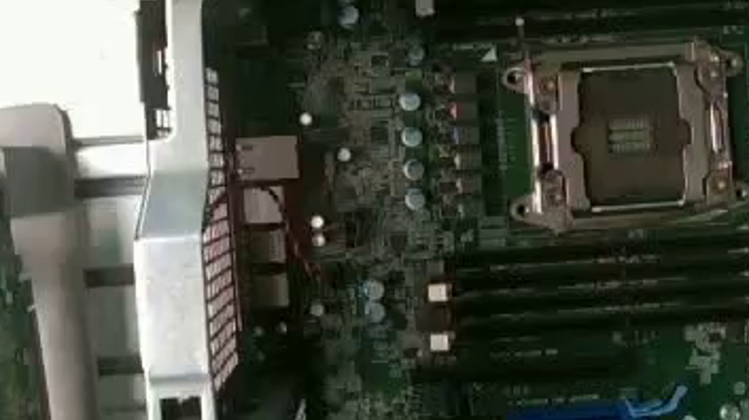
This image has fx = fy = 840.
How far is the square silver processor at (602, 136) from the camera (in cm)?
35.8
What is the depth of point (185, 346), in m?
0.203
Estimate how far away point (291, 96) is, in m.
0.356
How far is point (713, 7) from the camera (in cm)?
35.5
